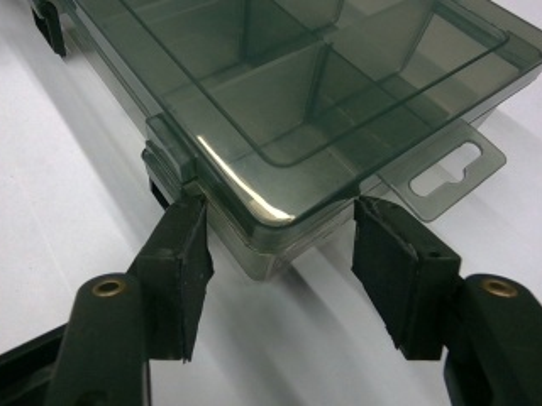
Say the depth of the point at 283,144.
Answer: Roughly 102 mm.
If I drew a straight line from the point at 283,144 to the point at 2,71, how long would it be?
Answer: Roughly 151 mm.
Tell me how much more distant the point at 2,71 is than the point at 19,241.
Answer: Roughly 40 mm.
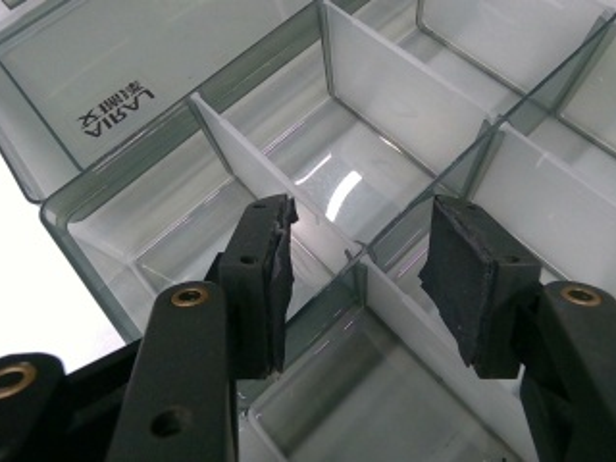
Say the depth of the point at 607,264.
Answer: Roughly 103 mm.
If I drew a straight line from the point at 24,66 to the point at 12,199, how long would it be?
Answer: Roughly 67 mm.
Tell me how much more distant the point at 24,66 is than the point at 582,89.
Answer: Roughly 60 mm.
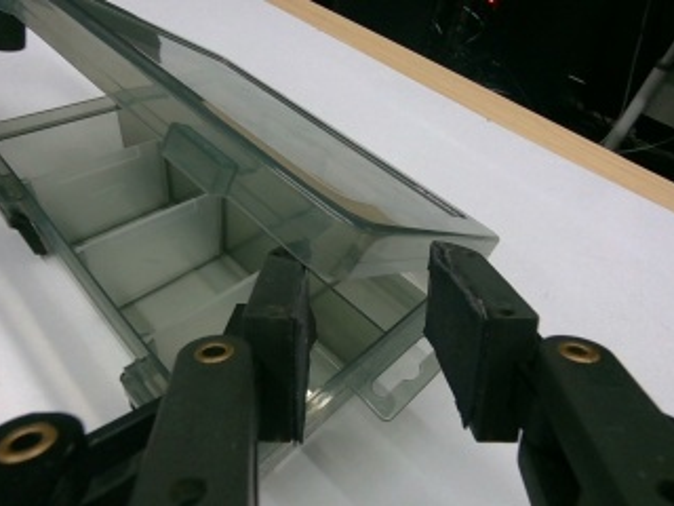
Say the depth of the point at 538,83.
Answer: Roughly 1797 mm.
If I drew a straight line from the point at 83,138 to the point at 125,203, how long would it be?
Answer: Roughly 47 mm.
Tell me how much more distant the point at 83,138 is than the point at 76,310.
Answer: Roughly 44 mm.
